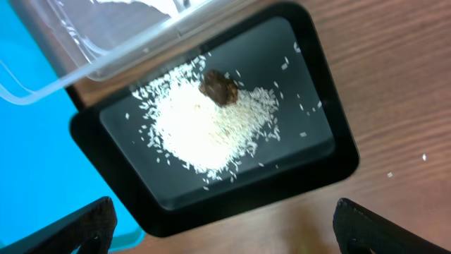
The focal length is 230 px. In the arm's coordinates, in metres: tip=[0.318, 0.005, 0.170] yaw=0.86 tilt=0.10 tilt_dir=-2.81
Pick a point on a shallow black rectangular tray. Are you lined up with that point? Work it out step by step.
Shallow black rectangular tray: pixel (158, 190)
Spot straight below the gripper: (238, 100)
Error right in the image ≈ -0.108 m
Error up in the image ≈ -0.132 m
Image right, in the arm's axes = (cos(yaw), sin(yaw)) = (cos(0.86), sin(0.86)) = (0.652, 0.758)
Image up, in the arm's axes = (-sin(yaw), cos(yaw)) = (-0.758, 0.652)
Move = error right * image right + error up * image up = -0.108 * (0.652, 0.758) + (-0.132) * (-0.758, 0.652) = (0.030, -0.168) m
Target = tip + move = (0.318, 0.005) + (0.030, -0.168) = (0.348, -0.163) m
Distance to move = sqrt(0.030^2 + (-0.168)^2) = 0.171 m
Lined up (within 0.02 m)? 0.171 >= 0.02, so no
